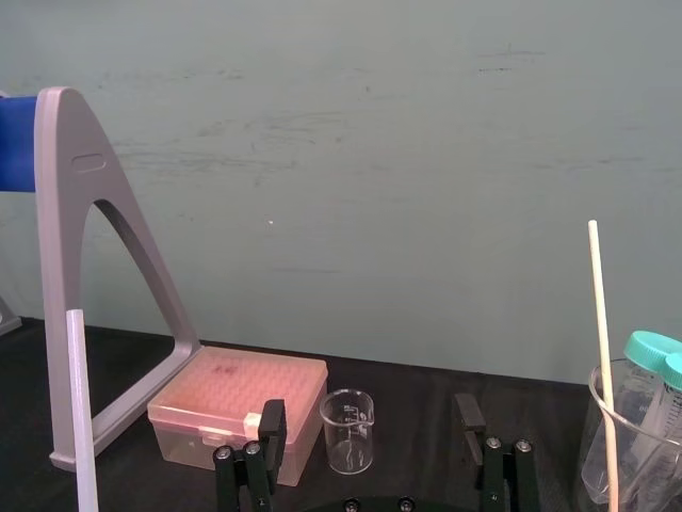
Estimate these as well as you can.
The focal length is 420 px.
Measured in 3D, the distance from the spot at pixel column 304, row 108 to the spot at pixel column 627, row 207 is 18.9 inches.
Measured in 3D, the distance from the spot at pixel column 457, row 176 to the spot at pixel column 262, row 219 is 12.9 inches.
Measured in 3D, the distance from the spot at pixel column 262, row 65 to the spot at pixel column 519, row 187 is 16.4 inches.
Seen from the camera, the spot at pixel column 519, row 187 lies at a depth of 23.5 inches.
The depth at the spot at pixel column 627, row 207 is 22.4 inches.
Looking through the camera, the spot at pixel column 262, row 65 is about 24.6 inches away.
The depth of the spot at pixel column 304, row 108 is 24.9 inches.
